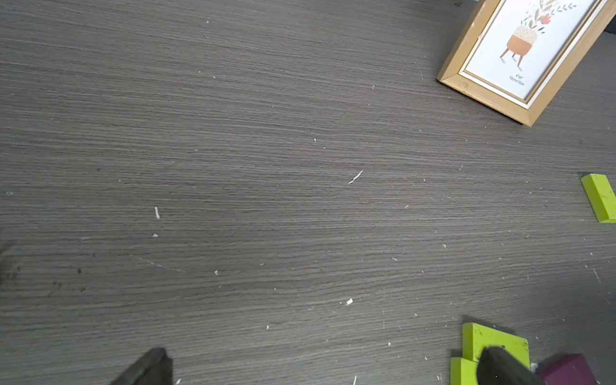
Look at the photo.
foreground pick, the spot at pixel column 99, row 194 vs the spot at pixel column 569, row 115	the spot at pixel column 99, row 194
foreground pick, the spot at pixel column 278, row 287 vs the spot at pixel column 386, row 233	the spot at pixel column 278, row 287
foreground pick, the spot at pixel column 71, row 52 vs the spot at pixel column 40, row 258	the spot at pixel column 40, row 258
the spot at pixel column 47, row 161 range from camera	0.261 m
the spot at pixel column 71, row 52 to the spot at pixel column 99, row 194 straight line	0.142 m
the spot at pixel column 569, row 115 → the spot at pixel column 47, row 161 length	0.638 m
